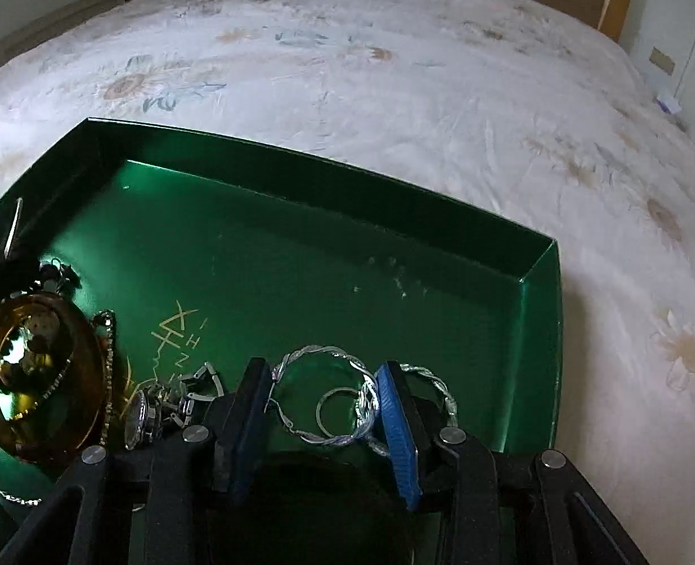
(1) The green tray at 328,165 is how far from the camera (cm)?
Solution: 15.5 centimeters
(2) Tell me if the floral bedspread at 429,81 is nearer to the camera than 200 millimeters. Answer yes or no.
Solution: no
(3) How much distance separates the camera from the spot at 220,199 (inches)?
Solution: 6.9 inches
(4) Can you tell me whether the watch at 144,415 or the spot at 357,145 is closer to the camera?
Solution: the watch at 144,415
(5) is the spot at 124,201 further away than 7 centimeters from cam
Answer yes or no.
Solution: yes
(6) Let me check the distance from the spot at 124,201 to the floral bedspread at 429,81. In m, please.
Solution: 0.300 meters
